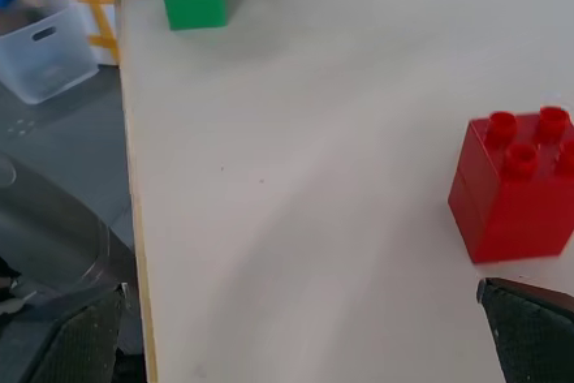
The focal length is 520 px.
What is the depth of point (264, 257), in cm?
18.6
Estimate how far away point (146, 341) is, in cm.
16.9
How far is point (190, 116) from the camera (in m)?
0.24
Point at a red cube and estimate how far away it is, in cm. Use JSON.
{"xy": [529, 175], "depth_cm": 14.9}
